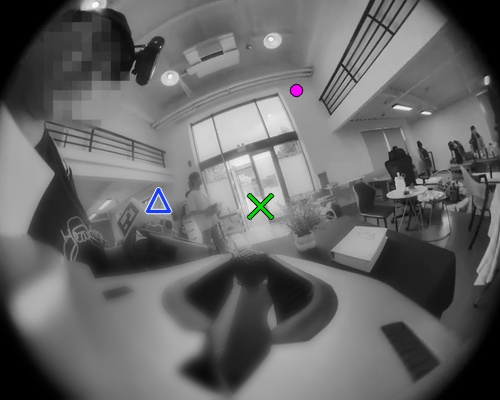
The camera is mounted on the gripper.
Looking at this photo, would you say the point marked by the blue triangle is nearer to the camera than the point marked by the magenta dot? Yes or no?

no

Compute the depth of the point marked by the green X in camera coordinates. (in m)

3.91

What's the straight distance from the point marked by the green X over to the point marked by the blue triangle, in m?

3.88

